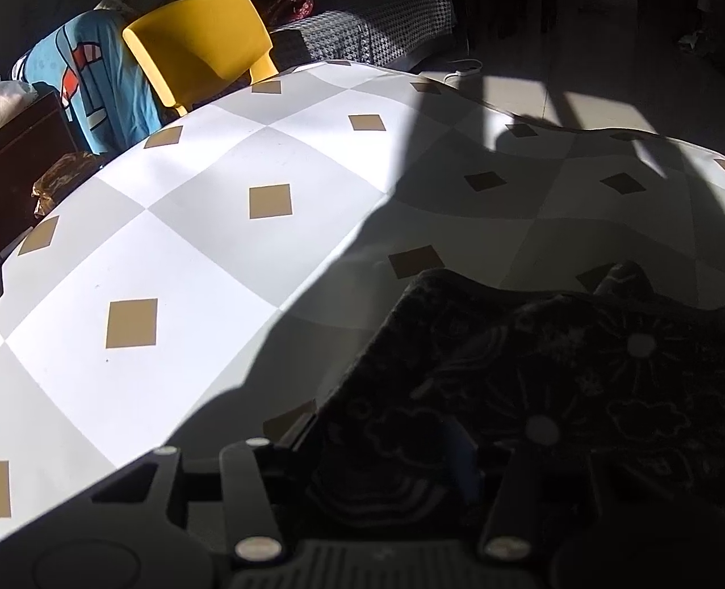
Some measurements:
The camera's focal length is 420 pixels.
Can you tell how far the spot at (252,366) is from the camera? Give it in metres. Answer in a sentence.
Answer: The range from the camera to the spot at (252,366) is 0.295 metres.
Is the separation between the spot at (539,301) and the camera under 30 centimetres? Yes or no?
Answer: Yes
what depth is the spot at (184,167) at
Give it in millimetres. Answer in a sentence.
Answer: The range from the camera to the spot at (184,167) is 394 millimetres.
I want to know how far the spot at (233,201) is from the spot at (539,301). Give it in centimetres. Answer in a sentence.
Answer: The segment joining the spot at (233,201) and the spot at (539,301) has a length of 29.6 centimetres.
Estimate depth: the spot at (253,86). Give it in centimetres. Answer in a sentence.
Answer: The spot at (253,86) has a depth from the camera of 52.0 centimetres.
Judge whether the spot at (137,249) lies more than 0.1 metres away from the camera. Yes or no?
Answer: Yes
